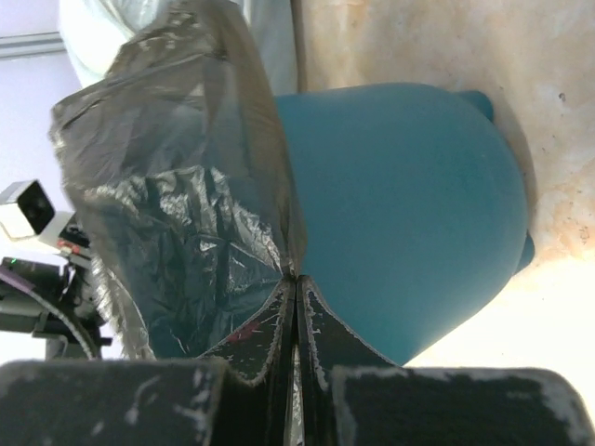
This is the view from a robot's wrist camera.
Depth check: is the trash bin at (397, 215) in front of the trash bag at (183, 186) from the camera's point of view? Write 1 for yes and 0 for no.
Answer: 0
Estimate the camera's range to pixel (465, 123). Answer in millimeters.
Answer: It's about 256 millimeters away.
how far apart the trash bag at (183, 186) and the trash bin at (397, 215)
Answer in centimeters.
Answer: Around 10.7 centimeters, point to point.
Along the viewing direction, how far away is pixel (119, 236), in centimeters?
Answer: Close to 15.5 centimeters.
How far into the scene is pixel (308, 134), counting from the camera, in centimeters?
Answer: Somewhere near 20.1 centimeters.
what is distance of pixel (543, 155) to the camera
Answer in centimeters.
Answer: That's 27.6 centimeters.
